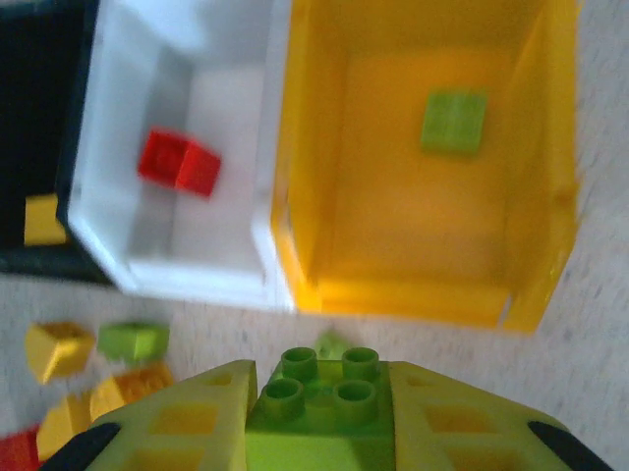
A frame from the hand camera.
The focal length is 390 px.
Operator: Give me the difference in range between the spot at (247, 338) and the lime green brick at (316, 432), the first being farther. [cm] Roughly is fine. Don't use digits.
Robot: nineteen centimetres
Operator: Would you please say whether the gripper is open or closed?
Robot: Closed on an object
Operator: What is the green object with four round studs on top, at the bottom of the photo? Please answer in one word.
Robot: Brick
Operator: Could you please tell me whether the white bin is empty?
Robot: No, it isn't empty.
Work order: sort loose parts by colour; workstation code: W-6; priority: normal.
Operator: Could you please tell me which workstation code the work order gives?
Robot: The workstation code is W-6.
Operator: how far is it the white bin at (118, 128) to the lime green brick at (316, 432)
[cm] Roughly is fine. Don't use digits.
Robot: twenty-two centimetres
